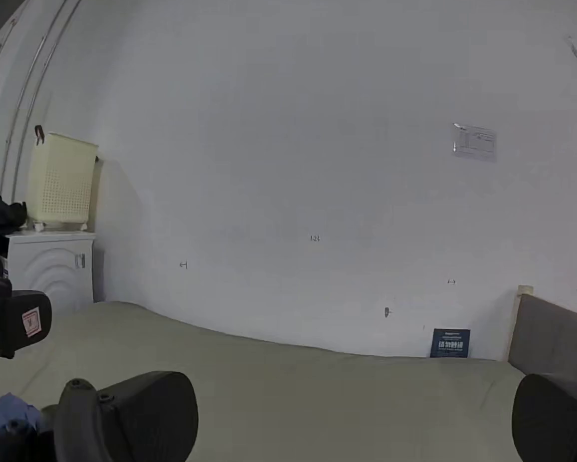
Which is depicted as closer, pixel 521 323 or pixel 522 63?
pixel 521 323

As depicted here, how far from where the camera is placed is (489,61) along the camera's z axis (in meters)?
0.984

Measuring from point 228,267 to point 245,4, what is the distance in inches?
58.05

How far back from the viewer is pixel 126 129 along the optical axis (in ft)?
4.926

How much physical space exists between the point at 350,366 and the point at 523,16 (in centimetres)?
204.7

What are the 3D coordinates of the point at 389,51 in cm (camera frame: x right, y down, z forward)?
(43.3, -86.8, 112.2)

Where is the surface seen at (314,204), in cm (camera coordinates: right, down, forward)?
(10.8, -11.1, 119.9)

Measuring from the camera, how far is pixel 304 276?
1.201 m

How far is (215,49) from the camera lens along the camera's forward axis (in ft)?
4.473

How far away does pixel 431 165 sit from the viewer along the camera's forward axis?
1073 millimetres

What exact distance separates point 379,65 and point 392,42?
0.528ft

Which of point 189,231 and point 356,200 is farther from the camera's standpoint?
point 189,231

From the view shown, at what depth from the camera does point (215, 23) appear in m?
1.375

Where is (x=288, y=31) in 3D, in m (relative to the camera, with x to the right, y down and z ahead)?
(-0.062, -1.034, 1.261)

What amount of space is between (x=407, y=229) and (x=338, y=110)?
609 mm

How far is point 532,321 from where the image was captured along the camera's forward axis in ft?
2.486

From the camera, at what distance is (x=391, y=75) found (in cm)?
112.0

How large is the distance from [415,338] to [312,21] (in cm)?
163.3

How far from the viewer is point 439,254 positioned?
1.057 metres

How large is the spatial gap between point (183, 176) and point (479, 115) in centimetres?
144.1

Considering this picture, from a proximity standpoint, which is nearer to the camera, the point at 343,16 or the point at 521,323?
the point at 521,323
